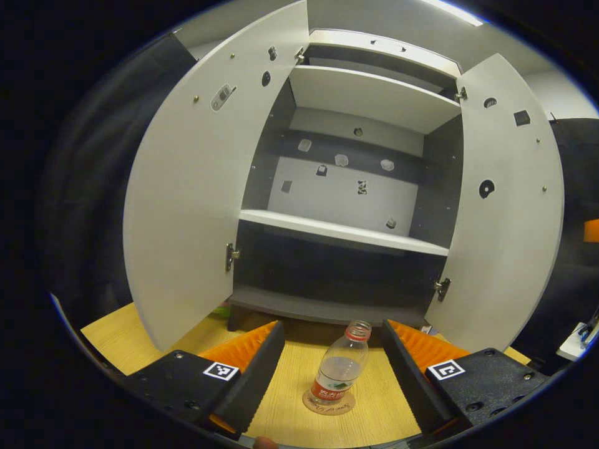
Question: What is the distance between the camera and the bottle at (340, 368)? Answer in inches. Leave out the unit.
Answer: 7.5

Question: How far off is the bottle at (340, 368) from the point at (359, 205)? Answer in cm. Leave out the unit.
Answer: 53.5

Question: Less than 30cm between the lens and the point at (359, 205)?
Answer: No.

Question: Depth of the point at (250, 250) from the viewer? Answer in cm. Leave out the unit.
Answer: 48.1

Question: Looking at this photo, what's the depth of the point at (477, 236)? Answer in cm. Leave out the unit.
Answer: 25.7

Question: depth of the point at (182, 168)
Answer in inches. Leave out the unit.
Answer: 7.3

